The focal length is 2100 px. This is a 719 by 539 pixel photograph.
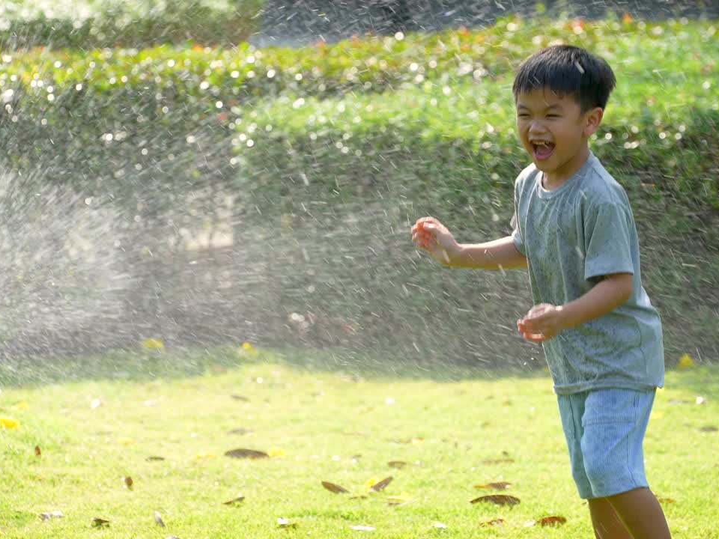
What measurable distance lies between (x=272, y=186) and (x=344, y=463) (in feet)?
17.2

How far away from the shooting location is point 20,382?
11.6 metres

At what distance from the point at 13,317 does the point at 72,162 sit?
1.24 m

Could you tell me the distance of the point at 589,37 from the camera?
1744 cm

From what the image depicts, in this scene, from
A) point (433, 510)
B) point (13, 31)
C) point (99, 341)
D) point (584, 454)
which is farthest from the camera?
point (13, 31)

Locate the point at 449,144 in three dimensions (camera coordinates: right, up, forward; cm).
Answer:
(54, 75, 1258)

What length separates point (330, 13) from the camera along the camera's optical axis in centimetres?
2729

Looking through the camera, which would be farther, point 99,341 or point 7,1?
point 7,1

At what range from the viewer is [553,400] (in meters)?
10.5

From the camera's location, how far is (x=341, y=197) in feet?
43.2

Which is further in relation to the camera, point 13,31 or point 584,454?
point 13,31

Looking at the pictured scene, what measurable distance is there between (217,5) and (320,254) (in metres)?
12.5

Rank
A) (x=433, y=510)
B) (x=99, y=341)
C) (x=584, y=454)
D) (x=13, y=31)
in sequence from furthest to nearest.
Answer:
(x=13, y=31) → (x=99, y=341) → (x=433, y=510) → (x=584, y=454)

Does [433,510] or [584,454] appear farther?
[433,510]

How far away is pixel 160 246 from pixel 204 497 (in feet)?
22.9

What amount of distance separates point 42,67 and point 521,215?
9.45 m

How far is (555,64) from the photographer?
4.93m

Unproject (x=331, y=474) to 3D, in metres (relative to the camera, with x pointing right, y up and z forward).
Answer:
(-0.11, -0.79, 8.07)

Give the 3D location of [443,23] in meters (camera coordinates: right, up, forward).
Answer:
(1.08, 3.15, 26.82)

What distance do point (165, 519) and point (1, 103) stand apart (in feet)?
23.9

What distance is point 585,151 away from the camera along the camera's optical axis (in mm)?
5095

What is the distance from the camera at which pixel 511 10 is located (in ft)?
84.5

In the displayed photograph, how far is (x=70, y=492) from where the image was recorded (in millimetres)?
7331
